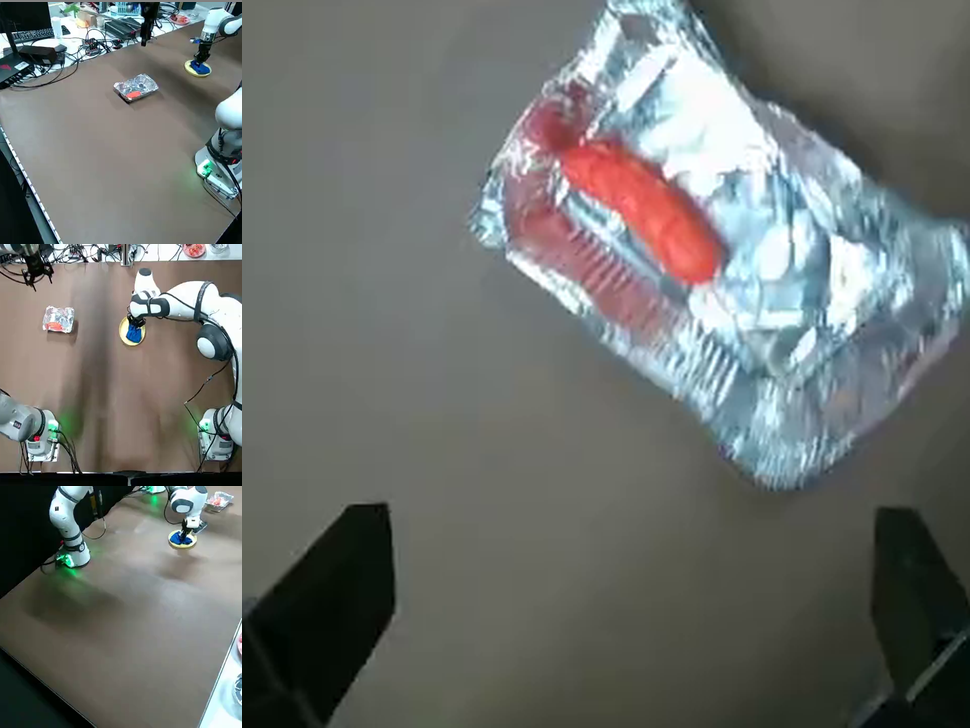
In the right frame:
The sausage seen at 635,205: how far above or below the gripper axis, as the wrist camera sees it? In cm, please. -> Moving 4.1 cm up aligns it.
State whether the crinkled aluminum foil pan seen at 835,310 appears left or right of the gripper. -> I'm going with right.
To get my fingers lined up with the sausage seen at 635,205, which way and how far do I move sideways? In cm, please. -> Close to 2.1 cm to the left.
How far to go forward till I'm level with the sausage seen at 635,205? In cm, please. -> The sausage seen at 635,205 is 27.7 cm ahead.
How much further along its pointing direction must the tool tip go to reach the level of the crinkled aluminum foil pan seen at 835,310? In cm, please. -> Close to 26.8 cm.
